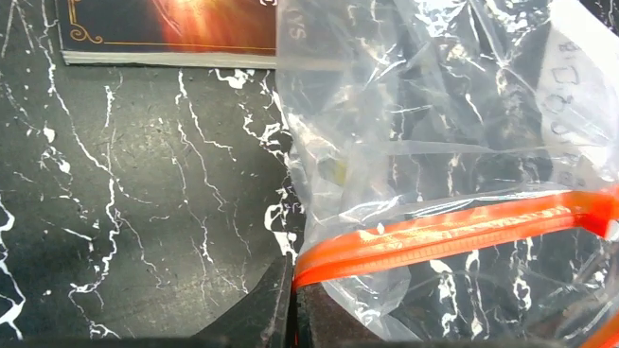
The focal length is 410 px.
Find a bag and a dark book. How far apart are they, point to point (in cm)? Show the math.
Bag: at (472, 110), depth ≈ 41.0 cm
Dark book: at (169, 25), depth ≈ 26.8 cm
Gap across the image ≈ 26.1 cm
Depth gap = 41.0 - 26.8 = 14.2 cm
Distance = sqrt(gap across the image^2 + depth gap^2) = sqrt(26.1^2 + 14.2^2) = 29.7 cm
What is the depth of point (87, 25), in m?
0.248
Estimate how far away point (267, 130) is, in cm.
31.9
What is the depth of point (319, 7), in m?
0.321
